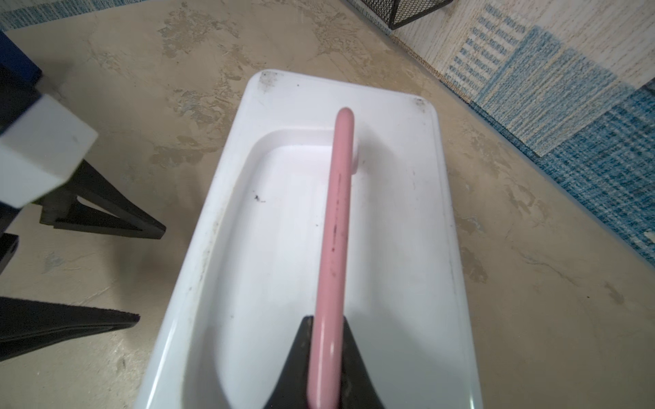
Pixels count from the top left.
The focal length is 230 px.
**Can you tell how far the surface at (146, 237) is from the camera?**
19.3 cm

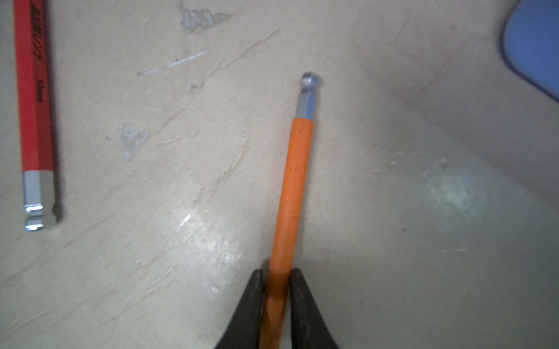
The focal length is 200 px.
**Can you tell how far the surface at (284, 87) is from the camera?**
10.1 cm

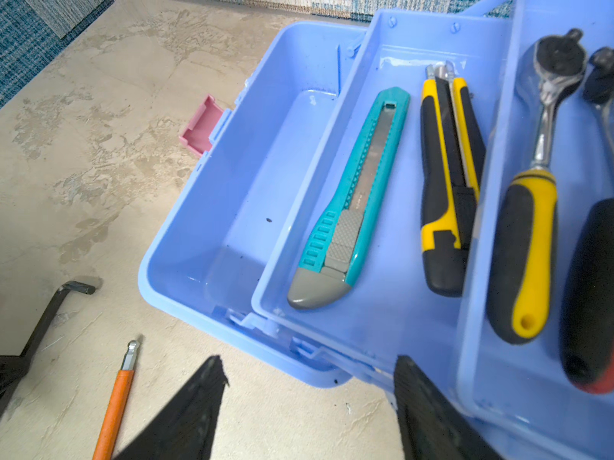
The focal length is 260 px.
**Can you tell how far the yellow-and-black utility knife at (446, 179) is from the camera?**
14.7 cm

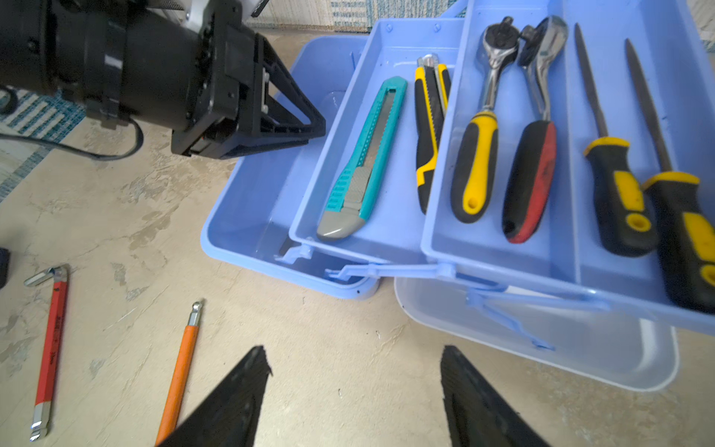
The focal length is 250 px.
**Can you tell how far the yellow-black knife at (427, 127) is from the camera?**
19.4 cm

